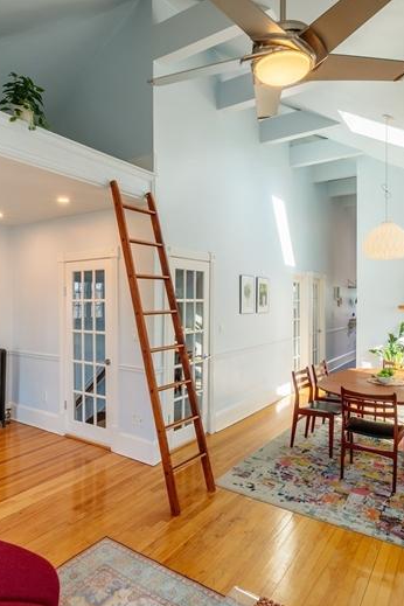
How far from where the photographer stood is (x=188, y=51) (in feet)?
11.7

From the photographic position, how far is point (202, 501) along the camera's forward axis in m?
3.23

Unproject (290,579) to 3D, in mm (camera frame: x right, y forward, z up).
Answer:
(499, 2370, -1577)

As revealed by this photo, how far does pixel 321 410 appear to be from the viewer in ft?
13.9

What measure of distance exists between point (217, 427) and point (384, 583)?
2613mm

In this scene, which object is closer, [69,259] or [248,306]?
[69,259]

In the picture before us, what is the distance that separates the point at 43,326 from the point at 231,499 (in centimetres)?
293

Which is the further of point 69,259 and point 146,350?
point 69,259

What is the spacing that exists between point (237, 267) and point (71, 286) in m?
2.06

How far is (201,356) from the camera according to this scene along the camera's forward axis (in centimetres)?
461

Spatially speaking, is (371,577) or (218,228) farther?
(218,228)

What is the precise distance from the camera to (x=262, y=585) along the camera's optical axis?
232cm

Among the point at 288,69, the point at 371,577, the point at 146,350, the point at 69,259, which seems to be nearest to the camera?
the point at 288,69

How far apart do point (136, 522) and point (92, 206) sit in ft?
9.33

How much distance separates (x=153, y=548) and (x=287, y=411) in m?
3.41

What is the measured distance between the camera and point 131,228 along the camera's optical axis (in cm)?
394

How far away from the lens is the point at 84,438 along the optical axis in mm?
4453

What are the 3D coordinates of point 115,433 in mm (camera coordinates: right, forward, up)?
(-885, 4122, -1322)

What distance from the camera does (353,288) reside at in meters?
9.67

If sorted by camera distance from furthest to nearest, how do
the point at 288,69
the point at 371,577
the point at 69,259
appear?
the point at 69,259
the point at 371,577
the point at 288,69

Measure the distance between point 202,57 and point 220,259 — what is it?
7.61 ft

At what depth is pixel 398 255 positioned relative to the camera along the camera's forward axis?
4.89 metres

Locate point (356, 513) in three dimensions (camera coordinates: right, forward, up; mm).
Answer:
(1135, 3072, -1547)
